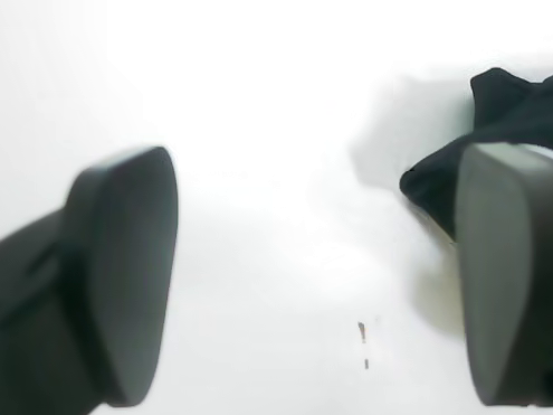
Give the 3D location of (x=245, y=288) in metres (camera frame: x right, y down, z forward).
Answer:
(-0.013, 0.037, 0.277)

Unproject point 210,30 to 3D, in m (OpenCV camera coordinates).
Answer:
(-0.031, -0.086, 0.303)

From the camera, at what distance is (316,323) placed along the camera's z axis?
0.943 ft

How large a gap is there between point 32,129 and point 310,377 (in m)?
0.160

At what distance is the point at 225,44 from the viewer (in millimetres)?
304

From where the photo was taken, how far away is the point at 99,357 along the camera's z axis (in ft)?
0.293

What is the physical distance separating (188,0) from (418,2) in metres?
0.146

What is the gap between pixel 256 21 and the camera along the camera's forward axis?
315 millimetres

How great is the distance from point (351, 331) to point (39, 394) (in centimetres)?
22.5

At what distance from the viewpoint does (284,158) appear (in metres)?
0.302

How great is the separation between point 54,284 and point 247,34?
248 millimetres

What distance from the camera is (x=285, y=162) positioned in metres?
0.303

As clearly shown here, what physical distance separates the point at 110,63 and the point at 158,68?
0.069ft

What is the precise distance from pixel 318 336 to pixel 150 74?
144mm

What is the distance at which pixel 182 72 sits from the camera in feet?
0.955

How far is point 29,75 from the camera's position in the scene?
0.858ft

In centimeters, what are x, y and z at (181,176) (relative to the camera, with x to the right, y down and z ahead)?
(-4.2, -1.4, 27.8)

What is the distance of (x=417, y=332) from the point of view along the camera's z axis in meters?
0.309
